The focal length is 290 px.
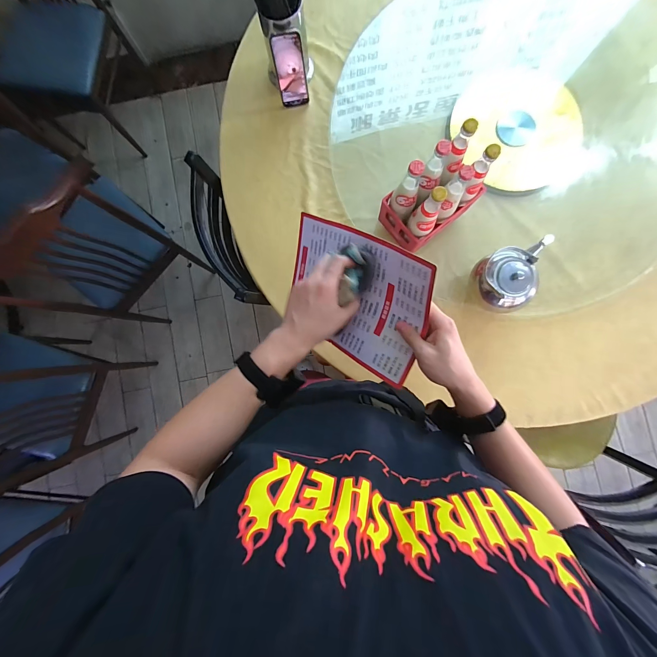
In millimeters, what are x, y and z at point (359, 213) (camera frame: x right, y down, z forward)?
(83, -310, 794)

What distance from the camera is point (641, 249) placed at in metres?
0.759

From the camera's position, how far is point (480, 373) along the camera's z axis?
79.4 cm

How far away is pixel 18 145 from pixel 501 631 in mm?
1654

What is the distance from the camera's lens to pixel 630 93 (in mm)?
748

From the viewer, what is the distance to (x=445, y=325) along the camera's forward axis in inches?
15.00

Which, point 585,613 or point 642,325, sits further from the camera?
point 642,325

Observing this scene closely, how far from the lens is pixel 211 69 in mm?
1605

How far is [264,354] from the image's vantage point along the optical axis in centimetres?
41.0

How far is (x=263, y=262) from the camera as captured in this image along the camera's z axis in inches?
31.17

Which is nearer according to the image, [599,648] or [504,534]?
[599,648]

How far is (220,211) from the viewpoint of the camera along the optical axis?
0.858 metres

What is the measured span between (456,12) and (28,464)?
9.477ft

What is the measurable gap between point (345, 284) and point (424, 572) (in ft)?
1.035

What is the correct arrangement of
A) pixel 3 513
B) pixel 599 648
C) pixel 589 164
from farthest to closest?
pixel 3 513
pixel 589 164
pixel 599 648

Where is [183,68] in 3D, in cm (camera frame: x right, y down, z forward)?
(-78.4, -140.4, 158.4)

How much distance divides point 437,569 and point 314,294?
308mm

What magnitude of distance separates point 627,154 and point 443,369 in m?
0.879

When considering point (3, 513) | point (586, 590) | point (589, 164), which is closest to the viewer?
point (586, 590)

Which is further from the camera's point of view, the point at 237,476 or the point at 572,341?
the point at 572,341

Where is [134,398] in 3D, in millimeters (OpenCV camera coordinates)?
(-1001, 362, 1517)

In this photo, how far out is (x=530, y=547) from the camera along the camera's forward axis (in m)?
0.214

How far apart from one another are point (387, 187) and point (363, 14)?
474 mm
